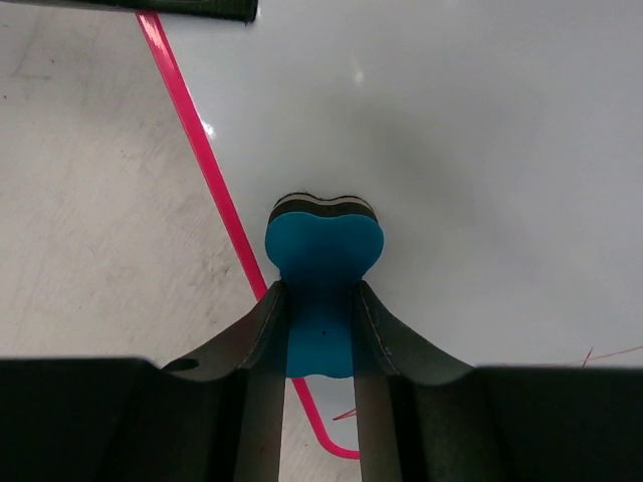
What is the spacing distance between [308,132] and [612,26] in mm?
106

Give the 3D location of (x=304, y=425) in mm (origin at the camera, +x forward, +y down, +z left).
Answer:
(236, 108, 11)

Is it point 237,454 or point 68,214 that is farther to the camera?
point 68,214

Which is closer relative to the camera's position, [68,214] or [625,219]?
[625,219]

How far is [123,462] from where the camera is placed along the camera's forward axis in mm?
32

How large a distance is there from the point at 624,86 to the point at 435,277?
0.311 ft

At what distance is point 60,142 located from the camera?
279 mm

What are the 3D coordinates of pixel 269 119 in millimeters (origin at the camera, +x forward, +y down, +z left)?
(126, -41, 17)

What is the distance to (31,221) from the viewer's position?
269 millimetres

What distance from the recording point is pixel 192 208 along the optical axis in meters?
0.27

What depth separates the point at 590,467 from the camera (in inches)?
1.18

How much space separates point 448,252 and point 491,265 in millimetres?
21

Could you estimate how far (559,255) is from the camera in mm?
165

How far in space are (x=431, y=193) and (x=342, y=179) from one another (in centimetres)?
3.4

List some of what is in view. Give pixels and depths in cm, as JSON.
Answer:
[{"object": "eraser", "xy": [325, 241], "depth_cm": 13.2}]

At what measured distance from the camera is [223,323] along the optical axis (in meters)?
0.25

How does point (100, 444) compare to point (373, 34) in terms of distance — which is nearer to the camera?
point (100, 444)

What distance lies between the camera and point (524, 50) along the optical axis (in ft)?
0.42
